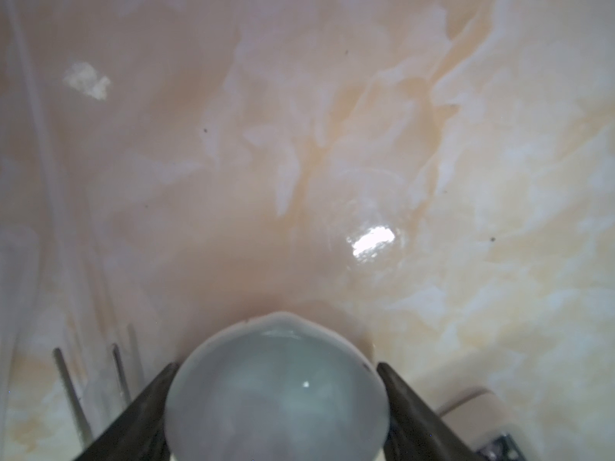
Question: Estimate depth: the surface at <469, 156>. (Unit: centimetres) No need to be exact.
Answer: about 9 cm

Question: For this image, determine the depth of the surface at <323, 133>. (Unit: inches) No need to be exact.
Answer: about 3 in

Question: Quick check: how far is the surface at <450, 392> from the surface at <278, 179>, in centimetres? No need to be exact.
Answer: about 11 cm

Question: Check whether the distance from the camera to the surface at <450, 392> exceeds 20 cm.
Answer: no

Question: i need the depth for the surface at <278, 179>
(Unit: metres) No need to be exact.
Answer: about 0.08 m

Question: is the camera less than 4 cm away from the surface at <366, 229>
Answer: no

